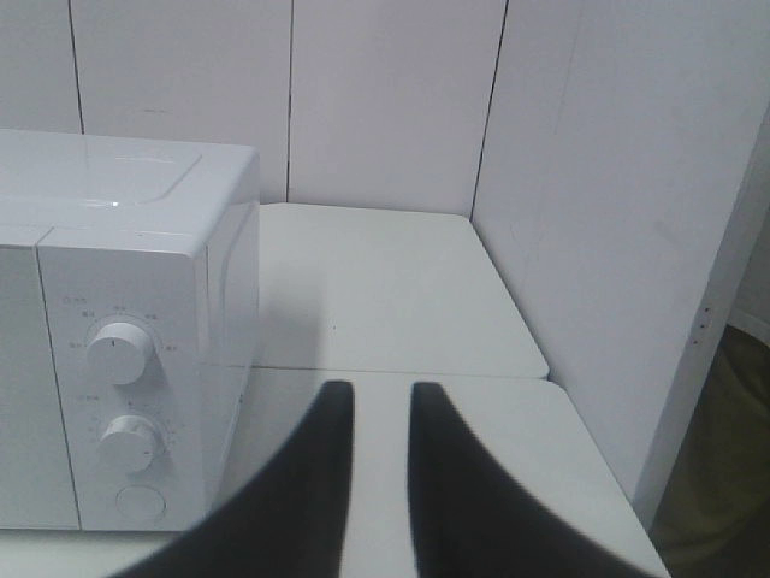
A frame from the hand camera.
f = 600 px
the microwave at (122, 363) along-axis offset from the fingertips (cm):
23.6
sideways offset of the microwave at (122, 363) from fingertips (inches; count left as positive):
6.3
